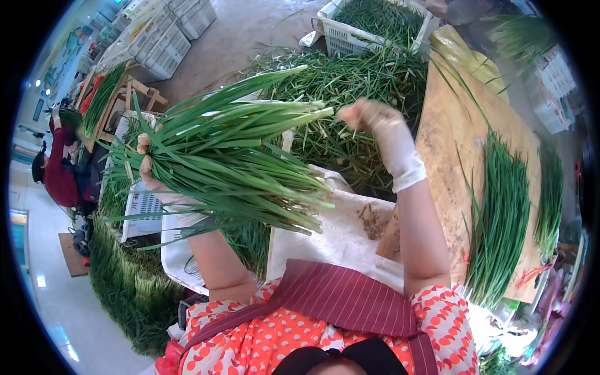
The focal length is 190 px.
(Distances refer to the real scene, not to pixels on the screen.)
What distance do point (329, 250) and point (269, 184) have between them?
0.195 metres

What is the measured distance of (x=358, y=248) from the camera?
13.49 inches

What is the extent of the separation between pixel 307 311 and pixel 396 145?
0.782ft

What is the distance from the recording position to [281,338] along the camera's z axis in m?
0.167

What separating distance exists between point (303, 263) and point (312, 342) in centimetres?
13.4

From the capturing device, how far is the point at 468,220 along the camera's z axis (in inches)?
12.28

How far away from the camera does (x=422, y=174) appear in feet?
0.721

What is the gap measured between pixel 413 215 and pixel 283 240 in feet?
0.869

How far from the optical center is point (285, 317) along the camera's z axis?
0.197 m

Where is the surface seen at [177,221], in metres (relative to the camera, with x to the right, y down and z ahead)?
(-0.190, 0.053, 0.244)

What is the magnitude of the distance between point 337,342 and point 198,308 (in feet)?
0.620

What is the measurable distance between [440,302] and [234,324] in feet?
0.872

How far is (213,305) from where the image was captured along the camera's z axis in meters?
0.213

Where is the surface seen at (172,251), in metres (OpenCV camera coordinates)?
(-0.519, 0.260, 0.611)

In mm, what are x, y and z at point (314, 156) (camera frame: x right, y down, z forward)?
(41, -101, 635)

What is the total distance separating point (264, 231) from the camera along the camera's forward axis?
2.234ft

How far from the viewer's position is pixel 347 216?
1.320 feet

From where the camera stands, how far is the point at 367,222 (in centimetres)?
39.1
